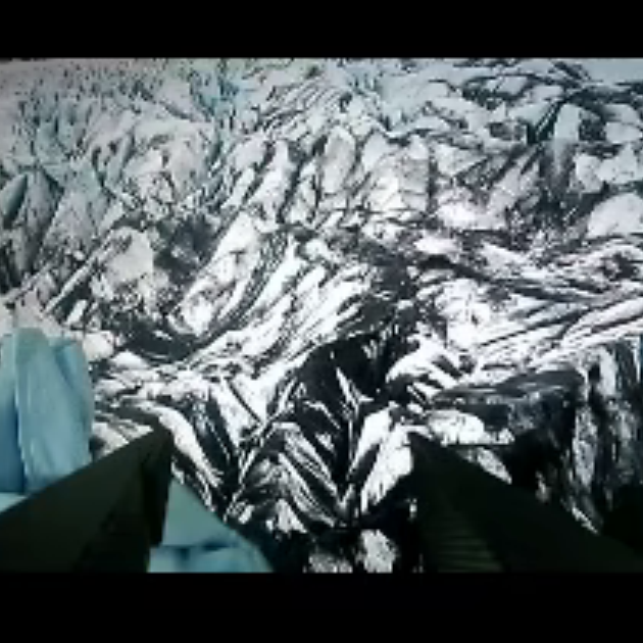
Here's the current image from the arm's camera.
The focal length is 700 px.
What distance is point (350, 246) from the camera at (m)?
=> It's roughly 0.579 meters from the lens.
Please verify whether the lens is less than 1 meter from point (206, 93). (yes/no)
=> yes
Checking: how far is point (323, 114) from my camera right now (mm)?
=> The camera is 616 millimeters from point (323, 114).
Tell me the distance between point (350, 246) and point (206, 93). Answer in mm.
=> Best guess: 202 millimeters.
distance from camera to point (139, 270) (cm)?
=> I'd estimate 60.5 centimeters.
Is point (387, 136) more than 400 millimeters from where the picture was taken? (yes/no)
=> yes
